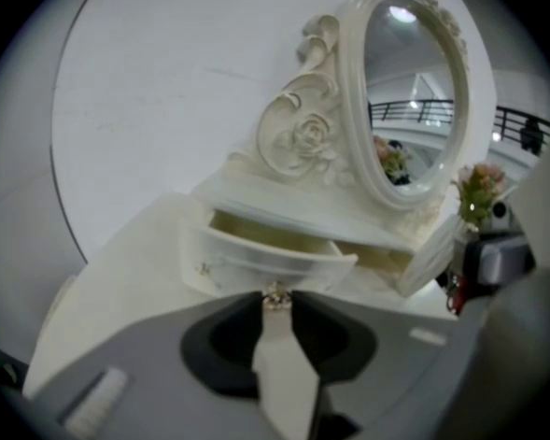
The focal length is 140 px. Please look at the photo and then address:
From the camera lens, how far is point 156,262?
5.03 inches

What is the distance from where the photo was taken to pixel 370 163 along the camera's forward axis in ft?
0.743

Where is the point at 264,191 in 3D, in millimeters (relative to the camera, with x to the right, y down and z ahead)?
(-14, -40, 192)

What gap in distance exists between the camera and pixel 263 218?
0.437 feet

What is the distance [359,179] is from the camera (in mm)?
253

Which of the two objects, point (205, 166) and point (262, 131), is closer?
point (262, 131)

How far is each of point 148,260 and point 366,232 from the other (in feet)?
1.008

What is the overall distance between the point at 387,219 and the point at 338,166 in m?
0.219

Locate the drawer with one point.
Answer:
[255, 253]

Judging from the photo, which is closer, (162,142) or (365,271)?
(162,142)

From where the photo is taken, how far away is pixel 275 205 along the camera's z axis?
15.6 centimetres

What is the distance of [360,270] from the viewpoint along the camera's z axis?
269 millimetres

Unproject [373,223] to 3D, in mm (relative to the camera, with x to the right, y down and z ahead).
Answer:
(241, 8, 303)

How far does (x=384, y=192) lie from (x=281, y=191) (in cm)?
23.2

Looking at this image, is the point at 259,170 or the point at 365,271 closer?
the point at 259,170

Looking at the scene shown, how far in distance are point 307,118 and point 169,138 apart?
0.812ft

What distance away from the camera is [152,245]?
146mm

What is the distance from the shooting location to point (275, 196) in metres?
0.188

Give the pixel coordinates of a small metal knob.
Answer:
[275,298]
